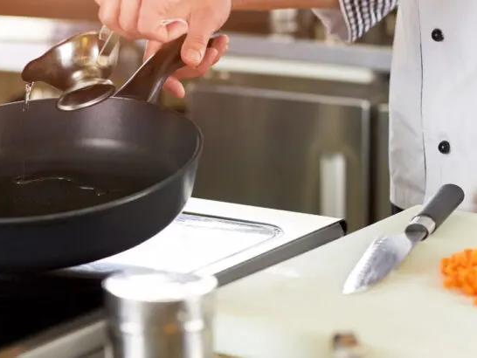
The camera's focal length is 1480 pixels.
How broad is the frying pan handle located at [155, 72]? 0.1 ft.
Camera-wise, the pan rim or the kitchen knife, which is closer? The pan rim.
what depth is the frying pan handle located at [155, 72] at 4.8 ft.
